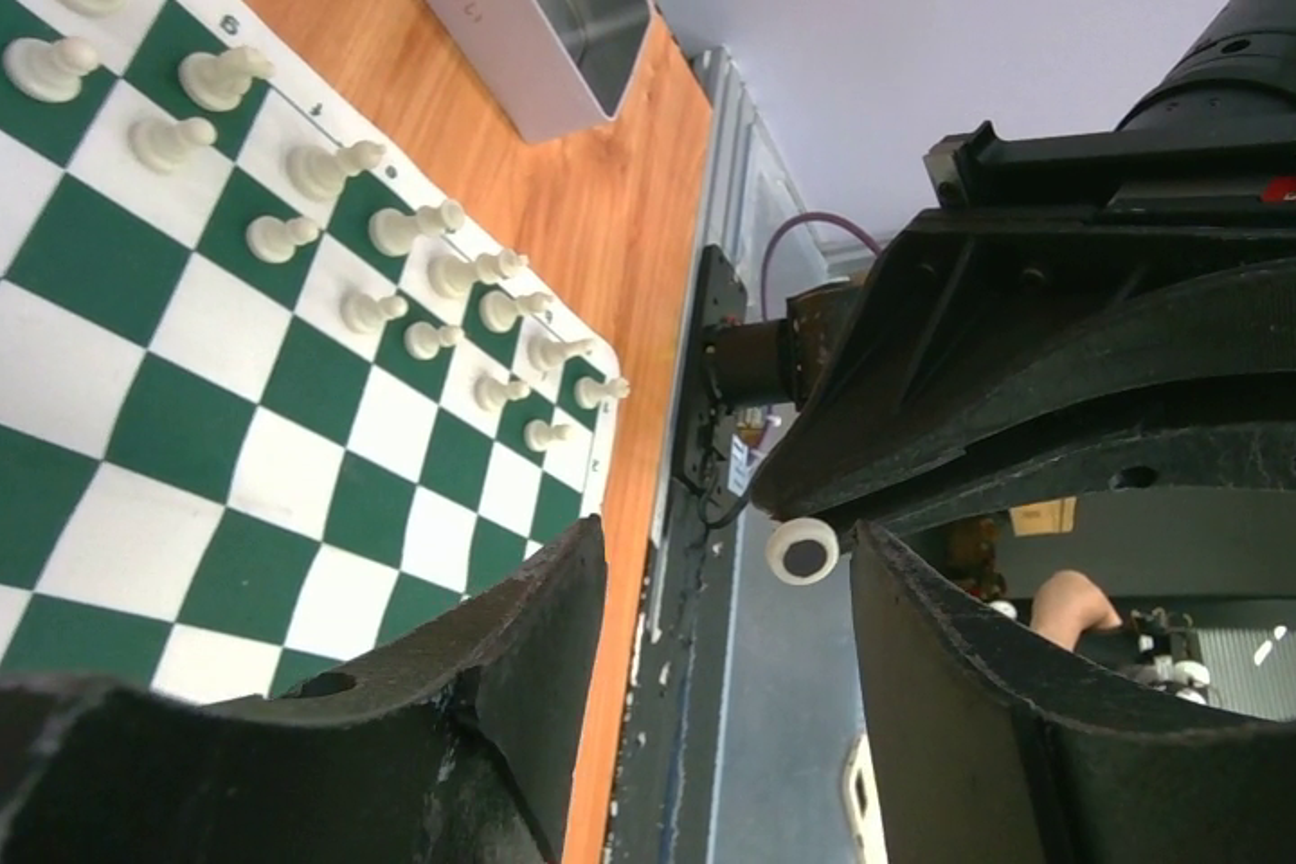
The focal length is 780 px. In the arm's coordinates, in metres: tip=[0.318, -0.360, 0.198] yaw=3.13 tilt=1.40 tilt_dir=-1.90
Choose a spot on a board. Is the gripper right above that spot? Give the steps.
Board: pixel (251, 490)
Going straight down, the gripper lands at: (176, 582)
Offset right in the picture ≈ 0.017 m
Offset up in the picture ≈ 0.032 m
Picture right, in the arm's axes = (cos(yaw), sin(yaw)) = (cos(3.13), sin(3.13)) = (-1.000, 0.012)
Picture up, in the arm's axes = (-sin(yaw), cos(yaw)) = (-0.012, -1.000)
Move = offset right * picture right + offset up * picture up = 0.017 * (-1.000, 0.012) + 0.032 * (-0.012, -1.000) = (-0.017, -0.032) m
Goal = tip + move = (0.318, -0.360) + (-0.017, -0.032) = (0.301, -0.392) m
Length of the move = sqrt((-0.017)^2 + (-0.032)^2) = 0.036 m
Lined up (within 0.02 m)? 0.036 >= 0.02, so no
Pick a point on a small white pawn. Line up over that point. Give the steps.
Small white pawn: pixel (272, 234)
Going straight down, the gripper lands at: (176, 582)
Offset right in the picture ≈ 0.001 m
Offset up in the picture ≈ 0.119 m
Picture right, in the arm's axes = (cos(yaw), sin(yaw)) = (cos(3.13), sin(3.13)) = (-1.000, 0.012)
Picture up, in the arm's axes = (-sin(yaw), cos(yaw)) = (-0.012, -1.000)
Move = offset right * picture right + offset up * picture up = 0.001 * (-1.000, 0.012) + 0.119 * (-0.012, -1.000) = (-0.002, -0.119) m
Goal = tip + move = (0.318, -0.360) + (-0.002, -0.119) = (0.316, -0.479) m
Length of the move = sqrt((-0.002)^2 + (-0.119)^2) = 0.119 m
Already lined up (within 0.02 m)? 0.119 >= 0.02, so no
